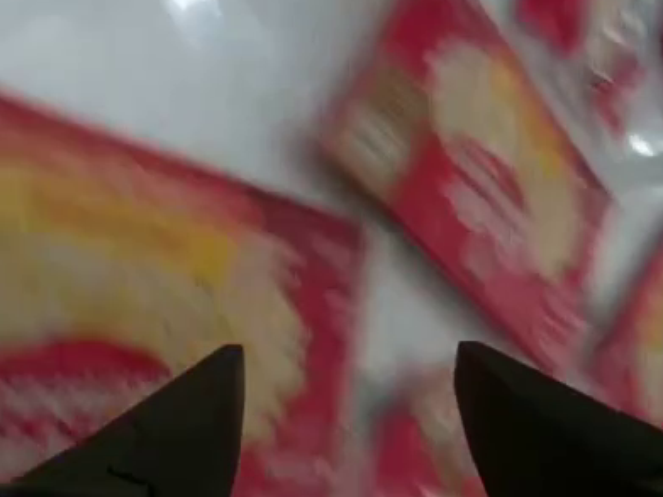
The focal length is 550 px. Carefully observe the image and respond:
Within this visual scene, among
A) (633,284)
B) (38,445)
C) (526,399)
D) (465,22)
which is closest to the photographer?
(526,399)

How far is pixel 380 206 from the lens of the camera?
0.175 m

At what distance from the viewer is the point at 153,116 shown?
0.428 feet

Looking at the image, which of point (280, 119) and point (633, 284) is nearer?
point (280, 119)

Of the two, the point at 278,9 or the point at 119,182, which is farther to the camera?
the point at 278,9

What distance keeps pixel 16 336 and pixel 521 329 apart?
181 millimetres

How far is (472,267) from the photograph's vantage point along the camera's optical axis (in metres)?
0.198

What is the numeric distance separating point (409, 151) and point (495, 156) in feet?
0.153

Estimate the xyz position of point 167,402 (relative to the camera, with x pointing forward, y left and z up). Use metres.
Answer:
(0.074, 0.023, -0.021)

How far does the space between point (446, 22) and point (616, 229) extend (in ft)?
0.569

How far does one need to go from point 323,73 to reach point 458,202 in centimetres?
6.4

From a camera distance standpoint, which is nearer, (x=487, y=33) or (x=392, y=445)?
(x=392, y=445)

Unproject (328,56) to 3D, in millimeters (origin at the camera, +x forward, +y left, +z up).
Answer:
(169, 1, 58)

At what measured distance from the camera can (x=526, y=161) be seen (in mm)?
221

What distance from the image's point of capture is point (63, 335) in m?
0.110

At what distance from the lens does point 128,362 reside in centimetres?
11.8

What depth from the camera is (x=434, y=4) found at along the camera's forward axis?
19.3 centimetres

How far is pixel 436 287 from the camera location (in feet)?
0.648

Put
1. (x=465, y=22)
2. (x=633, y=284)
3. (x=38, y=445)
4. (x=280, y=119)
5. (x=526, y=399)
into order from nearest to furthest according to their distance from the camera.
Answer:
(x=526, y=399), (x=38, y=445), (x=280, y=119), (x=465, y=22), (x=633, y=284)

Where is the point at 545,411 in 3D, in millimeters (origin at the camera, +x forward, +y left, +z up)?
(73, -28, -21)

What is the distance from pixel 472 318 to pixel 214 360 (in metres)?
0.138

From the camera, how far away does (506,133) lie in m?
0.213

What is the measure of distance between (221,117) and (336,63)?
0.046m
